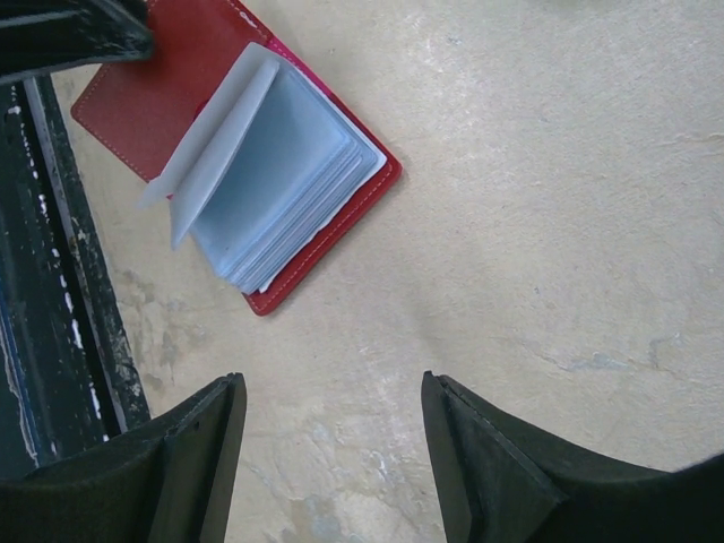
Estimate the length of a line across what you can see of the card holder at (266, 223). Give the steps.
Actual size ≈ 8.9 cm
Edges: (172, 196), (302, 64)
Size in pixels = √((302 - 172)² + (196 - 64)²) = 185 px
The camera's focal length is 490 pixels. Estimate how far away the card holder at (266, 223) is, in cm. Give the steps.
Distance from the camera = focal length × actual size / size in pixels = 490 × 8.9 / 185 = 23.6 cm
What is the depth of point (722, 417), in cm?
17.8
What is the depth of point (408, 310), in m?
0.227
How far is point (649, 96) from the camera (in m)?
0.189
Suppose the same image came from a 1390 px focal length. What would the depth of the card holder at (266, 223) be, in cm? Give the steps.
Distance from the camera = focal length × actual size / size in pixels = 1390 × 8.9 / 185 = 66.9 cm
